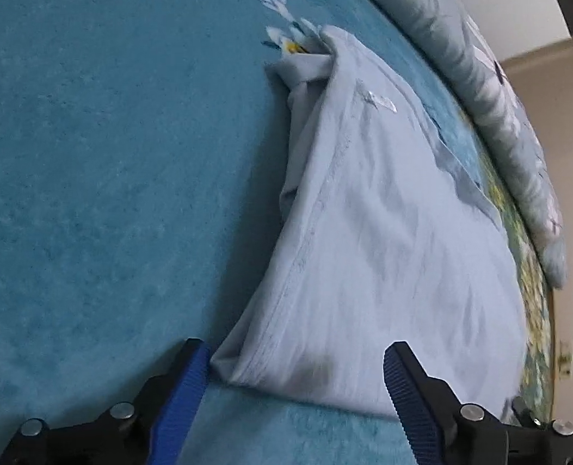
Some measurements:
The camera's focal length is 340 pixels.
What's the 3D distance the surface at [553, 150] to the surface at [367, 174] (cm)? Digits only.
289.0
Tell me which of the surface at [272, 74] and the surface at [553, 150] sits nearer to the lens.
surface at [272, 74]
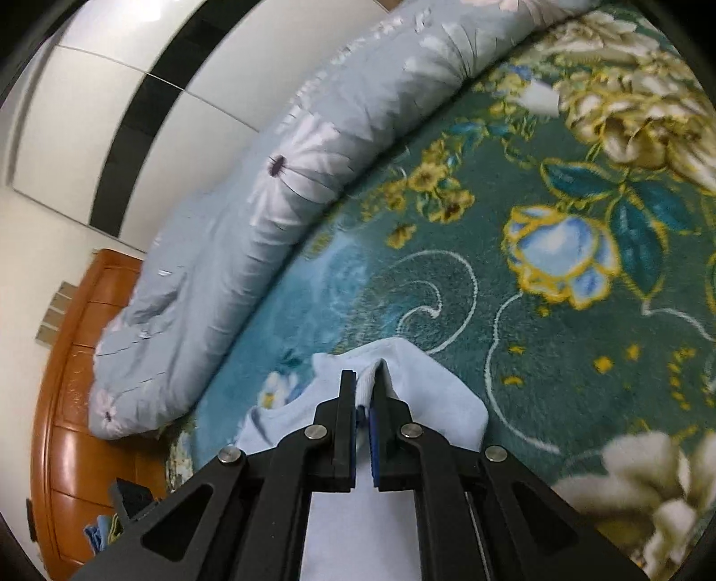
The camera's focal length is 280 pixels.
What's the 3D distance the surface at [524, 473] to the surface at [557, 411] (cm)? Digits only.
8.5
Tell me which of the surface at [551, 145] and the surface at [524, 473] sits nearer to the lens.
surface at [524, 473]
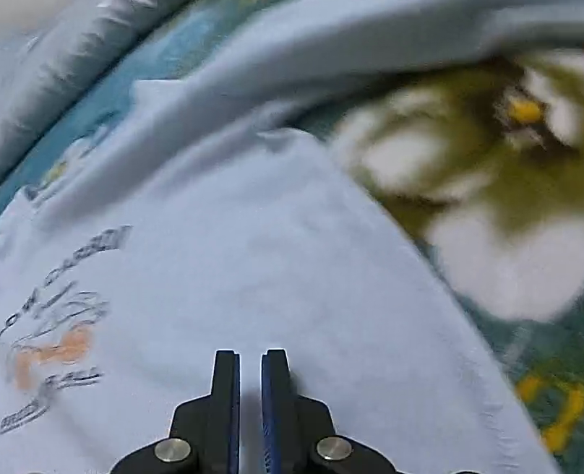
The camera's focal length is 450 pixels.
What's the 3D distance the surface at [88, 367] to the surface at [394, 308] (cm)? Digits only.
14.1
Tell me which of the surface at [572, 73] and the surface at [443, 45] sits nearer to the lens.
surface at [572, 73]
